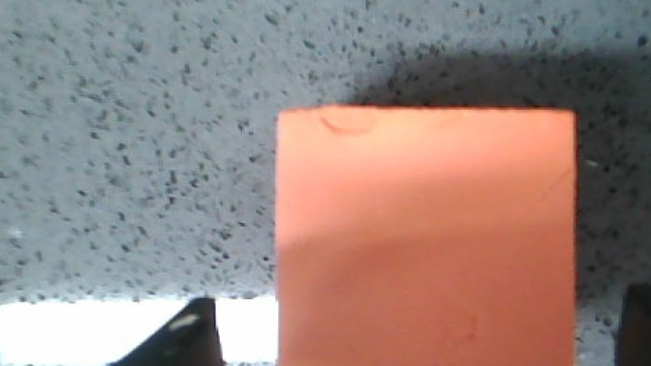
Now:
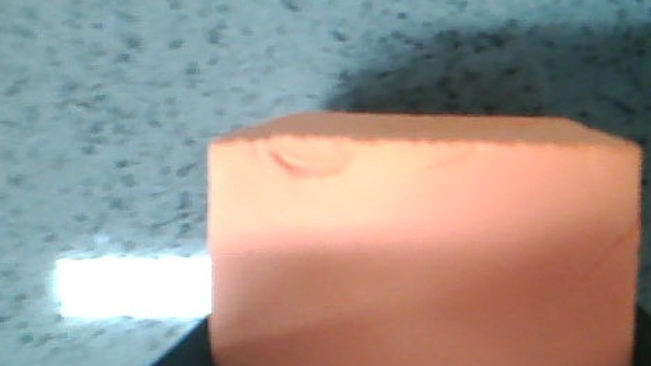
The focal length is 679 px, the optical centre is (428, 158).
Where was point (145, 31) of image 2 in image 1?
[151, 37]
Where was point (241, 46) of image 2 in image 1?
[229, 51]
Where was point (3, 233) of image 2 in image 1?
[21, 202]
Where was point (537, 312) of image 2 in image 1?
moved
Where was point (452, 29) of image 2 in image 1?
[399, 41]
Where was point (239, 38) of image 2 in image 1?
[228, 45]
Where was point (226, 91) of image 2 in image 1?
[216, 86]
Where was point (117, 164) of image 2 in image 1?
[123, 145]
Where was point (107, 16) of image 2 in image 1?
[120, 25]
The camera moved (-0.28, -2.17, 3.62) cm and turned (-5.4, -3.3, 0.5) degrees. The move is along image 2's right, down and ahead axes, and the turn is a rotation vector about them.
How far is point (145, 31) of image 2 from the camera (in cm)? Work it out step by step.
Same point in image 1: (151, 37)
Lens distortion: small
Corrected for the turn = (151, 37) rotated by (5.4, 3.3, -0.5) degrees = (189, -25)
Disparity in y = -25 - 31 = -56 px
Pixels from centre = -25 - 158 = -183 px
Depth = (focal length * move down - pixels from centre * move ahead) / disparity = (679 * (-2.17) - (-183) * 3.62) / (-56) = (-1473.43 - (-662.46)) / (-56) = -810.97 / (-56) = 14.5 cm
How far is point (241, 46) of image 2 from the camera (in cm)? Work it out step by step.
Same point in image 1: (229, 51)
Lens distortion: small
Corrected for the turn = (229, 51) rotated by (5.4, 3.3, -0.5) degrees = (266, -12)
Disparity in y = -12 - 46 = -58 px
Pixels from centre = -12 - 158 = -170 px
Depth = (focal length * move down - pixels from centre * move ahead) / disparity = (679 * (-2.17) - (-170) * 3.62) / (-58) = (-1473.43 - (-615.4)) / (-58) = -858.03 / (-58) = 14.8 cm
